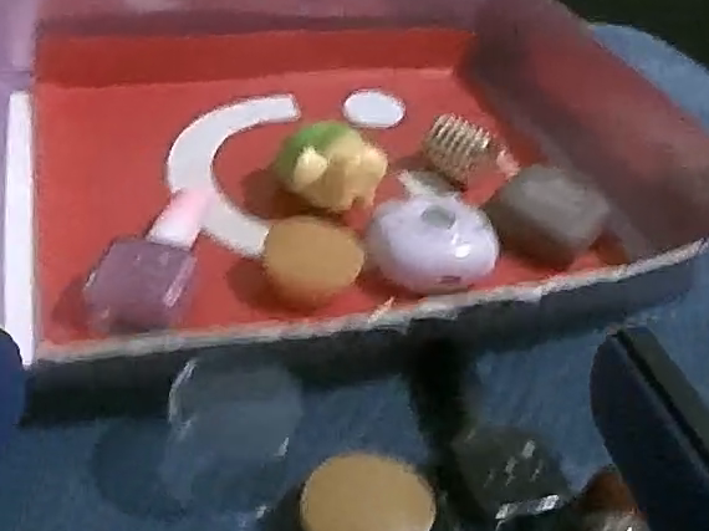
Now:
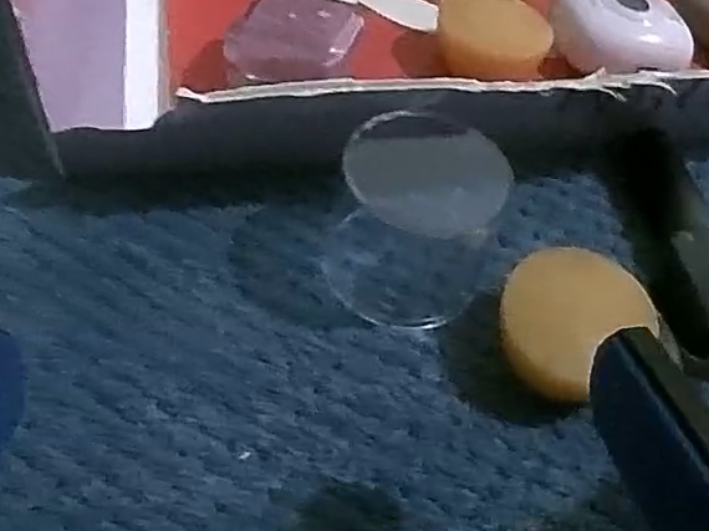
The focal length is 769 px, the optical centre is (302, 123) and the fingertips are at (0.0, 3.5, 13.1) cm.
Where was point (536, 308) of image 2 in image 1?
[328, 503]
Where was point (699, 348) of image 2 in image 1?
[476, 521]
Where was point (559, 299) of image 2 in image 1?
[346, 494]
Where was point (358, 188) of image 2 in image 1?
[184, 418]
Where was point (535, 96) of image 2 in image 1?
[327, 338]
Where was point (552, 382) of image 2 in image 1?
out of view
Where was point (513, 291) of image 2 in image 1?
[311, 489]
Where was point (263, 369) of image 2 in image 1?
out of view
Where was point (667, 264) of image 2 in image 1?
[448, 457]
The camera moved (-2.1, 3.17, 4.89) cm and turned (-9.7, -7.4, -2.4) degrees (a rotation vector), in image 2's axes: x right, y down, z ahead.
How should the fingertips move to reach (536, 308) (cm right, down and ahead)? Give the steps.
Same point in image 1: (328, 503)
Lens distortion: too large to triangulate
Estimated depth ≈ 15.7 cm
Right of the camera ≈ 5.1 cm
Down from the camera ≈ 4.0 cm
Offset = (right, down, depth) - fingertips = (5.1, 4.0, 15.7) - (0.0, 3.5, 13.1) = (5.1, 0.5, 2.6) cm
Would closing now pinch that exact spot? no
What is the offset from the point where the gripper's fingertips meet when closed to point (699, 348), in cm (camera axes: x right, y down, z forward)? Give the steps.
Same point in image 1: (476, 521)
Lens distortion: too large to triangulate
Estimated depth ≈ 15.6 cm
Right of the camera ≈ 9.2 cm
Down from the camera ≈ 5.3 cm
Offset = (right, down, depth) - fingertips = (9.2, 5.3, 15.6) - (0.0, 3.5, 13.1) = (9.2, 1.8, 2.5) cm
Would closing now pinch that exact spot? no
